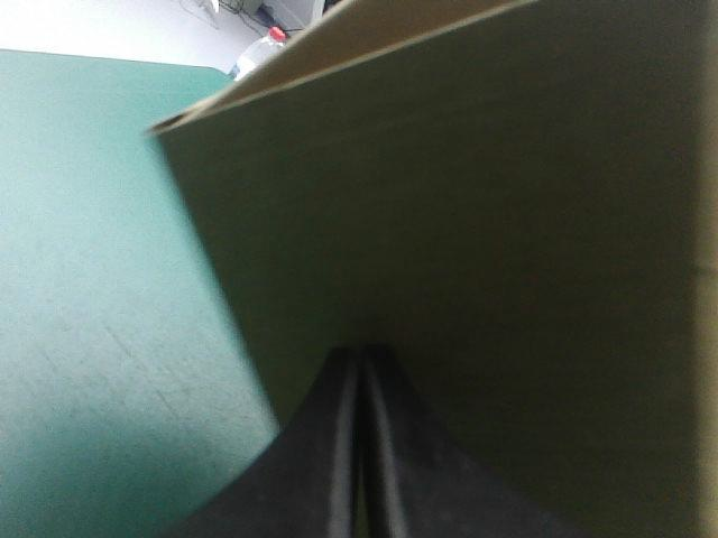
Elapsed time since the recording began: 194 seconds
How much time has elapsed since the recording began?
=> 194 seconds have elapsed since the recording began.
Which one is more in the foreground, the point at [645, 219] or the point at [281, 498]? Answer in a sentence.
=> Between the point at [645, 219] and the point at [281, 498], the lens is nearest to the point at [281, 498].
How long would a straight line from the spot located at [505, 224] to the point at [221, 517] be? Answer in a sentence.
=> From the spot located at [505, 224] to the point at [221, 517] it is 64 mm.
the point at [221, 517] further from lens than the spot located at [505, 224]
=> nope
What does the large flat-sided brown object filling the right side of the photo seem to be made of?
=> Cardboard or paper
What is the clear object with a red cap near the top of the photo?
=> A plastic bottle
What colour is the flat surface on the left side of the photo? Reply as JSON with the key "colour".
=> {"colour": "green"}
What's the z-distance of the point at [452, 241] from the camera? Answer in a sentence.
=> From the viewpoint of this photo, the point at [452, 241] is 102 mm away.
